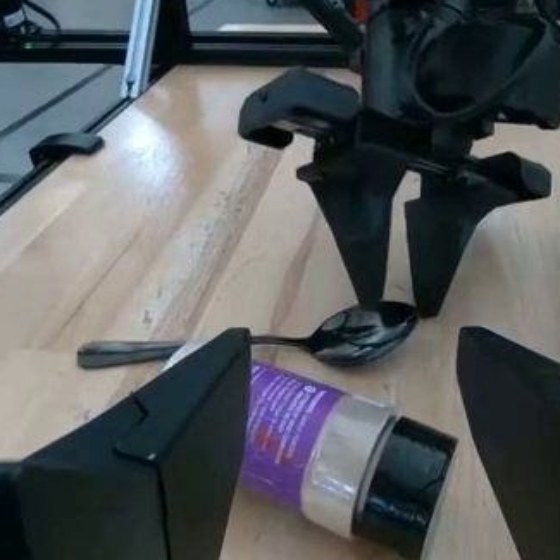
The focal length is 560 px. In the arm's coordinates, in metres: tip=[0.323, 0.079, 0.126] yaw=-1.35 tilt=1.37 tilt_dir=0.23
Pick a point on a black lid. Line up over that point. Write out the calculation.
Black lid: at (393, 519)
Spot straight below the gripper: below the image
Error right in the image ≈ 0.015 m
Error up in the image ≈ 0.020 m
Image right, in the arm's axes = (cos(yaw), sin(yaw)) = (cos(-1.35), sin(-1.35)) = (0.219, -0.976)
Image up, in the arm's axes = (-sin(yaw), cos(yaw)) = (0.976, 0.219)
Move = error right × image right + error up × image up = 0.015 × (0.219, -0.976) + 0.020 × (0.976, 0.219) = (0.023, -0.010) m
Target = tip + move = (0.323, 0.079) + (0.023, -0.010) = (0.346, 0.069) m
Length of the move = √(0.023² + (-0.010)²) = 0.025 m
Already lined up (within 0.02 m)? 0.025 ≥ 0.02, so no
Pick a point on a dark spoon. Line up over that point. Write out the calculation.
Dark spoon: at (359, 335)
Spot straight below the gripper: below the image
Error right in the image ≈ 0.013 m
Error up in the image ≈ 0.124 m
Image right, in the arm's axes = (cos(yaw), sin(yaw)) = (cos(-1.35), sin(-1.35)) = (0.219, -0.976)
Image up, in the arm's axes = (-sin(yaw), cos(yaw)) = (0.976, 0.219)
Move = error right × image right + error up × image up = 0.013 × (0.219, -0.976) + 0.124 × (0.976, 0.219) = (0.124, 0.014) m
Target = tip + move = (0.323, 0.079) + (0.124, 0.014) = (0.447, 0.093) m
Length of the move = √(0.124² + 0.014²) = 0.125 m
Already lined up (within 0.02 m)? 0.125 ≥ 0.02, so no
